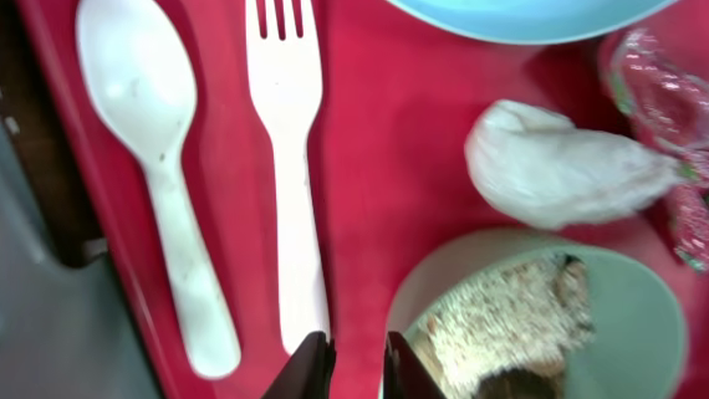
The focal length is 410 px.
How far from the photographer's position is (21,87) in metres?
0.139

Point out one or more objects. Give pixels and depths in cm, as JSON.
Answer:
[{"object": "paper wad", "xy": [557, 165], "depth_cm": 13.1}, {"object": "white fork", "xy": [291, 147], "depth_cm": 15.3}, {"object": "white spoon", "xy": [159, 172], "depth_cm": 14.2}]

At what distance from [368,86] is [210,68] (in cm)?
5.6

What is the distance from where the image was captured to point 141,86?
136 mm

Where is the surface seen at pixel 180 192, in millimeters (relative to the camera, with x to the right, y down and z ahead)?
(-63, -3, 147)

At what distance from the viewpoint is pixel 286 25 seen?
0.140 m

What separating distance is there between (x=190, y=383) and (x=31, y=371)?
6.9cm

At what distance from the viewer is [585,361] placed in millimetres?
184

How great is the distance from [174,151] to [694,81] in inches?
7.57

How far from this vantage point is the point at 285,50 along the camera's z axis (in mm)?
142

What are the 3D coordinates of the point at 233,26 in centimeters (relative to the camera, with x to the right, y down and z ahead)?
(-4.1, -5.9, 13.9)

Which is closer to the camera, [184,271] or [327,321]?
[184,271]

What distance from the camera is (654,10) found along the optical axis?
130 millimetres

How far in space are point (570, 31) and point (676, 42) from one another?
6.0 cm

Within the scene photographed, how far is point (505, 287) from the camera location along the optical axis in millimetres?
176

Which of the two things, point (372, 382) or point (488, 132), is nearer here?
point (488, 132)

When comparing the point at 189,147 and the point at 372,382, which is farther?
the point at 372,382

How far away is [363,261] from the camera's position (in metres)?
0.175
